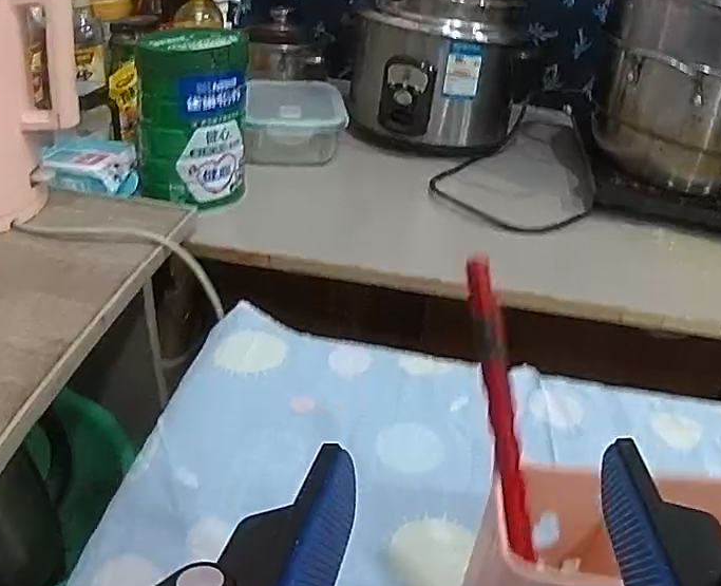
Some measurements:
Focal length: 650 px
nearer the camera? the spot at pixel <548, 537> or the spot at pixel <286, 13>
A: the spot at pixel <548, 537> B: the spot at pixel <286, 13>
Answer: A
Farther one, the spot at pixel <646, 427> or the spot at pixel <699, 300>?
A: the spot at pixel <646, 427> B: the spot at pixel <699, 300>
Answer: B
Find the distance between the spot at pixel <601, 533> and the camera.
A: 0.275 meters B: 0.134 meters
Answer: A
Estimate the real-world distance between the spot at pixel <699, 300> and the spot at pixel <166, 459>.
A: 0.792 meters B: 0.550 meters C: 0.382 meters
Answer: B
